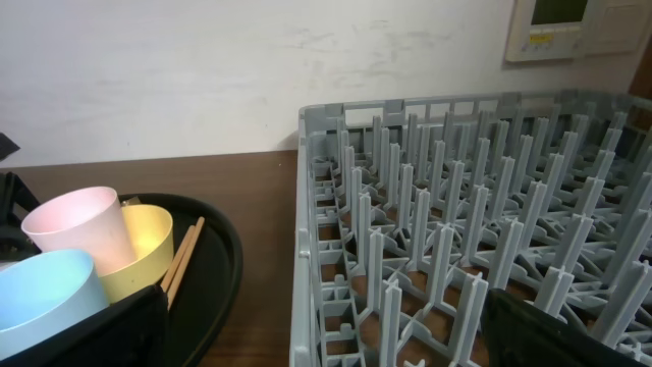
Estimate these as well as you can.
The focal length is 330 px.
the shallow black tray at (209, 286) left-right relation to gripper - Left.
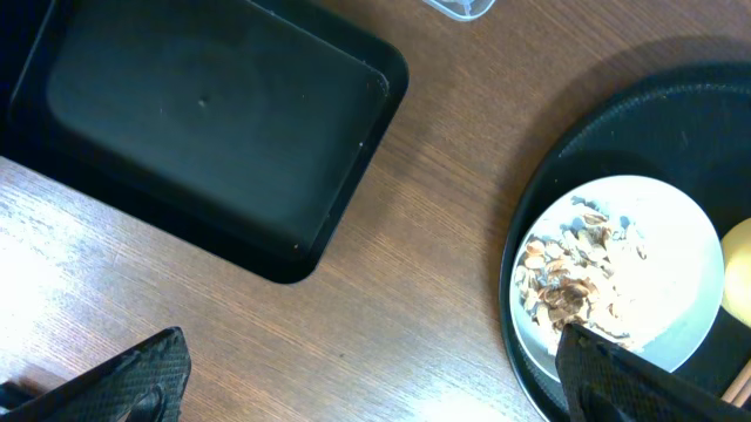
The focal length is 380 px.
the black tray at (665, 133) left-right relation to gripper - Right.
